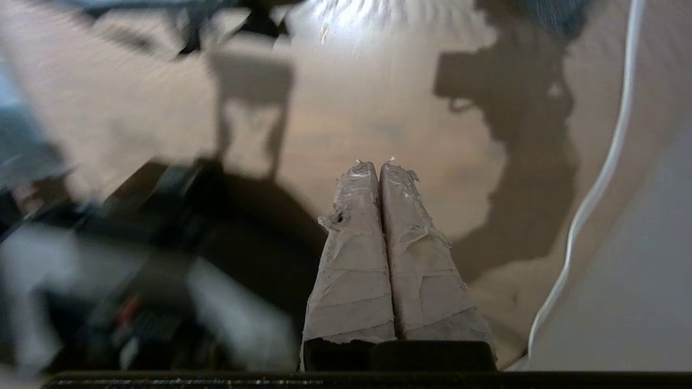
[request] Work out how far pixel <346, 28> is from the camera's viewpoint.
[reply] 19.3 in
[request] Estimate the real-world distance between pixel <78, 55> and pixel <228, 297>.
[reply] 19.5 in
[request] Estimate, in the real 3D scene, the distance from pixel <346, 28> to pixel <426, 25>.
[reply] 4.4 in
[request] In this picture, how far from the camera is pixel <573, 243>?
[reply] 23.2 in
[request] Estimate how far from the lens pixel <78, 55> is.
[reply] 22.9 in
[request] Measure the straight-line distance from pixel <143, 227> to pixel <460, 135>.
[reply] 19.0 in
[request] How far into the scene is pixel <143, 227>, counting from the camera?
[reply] 19.0 in
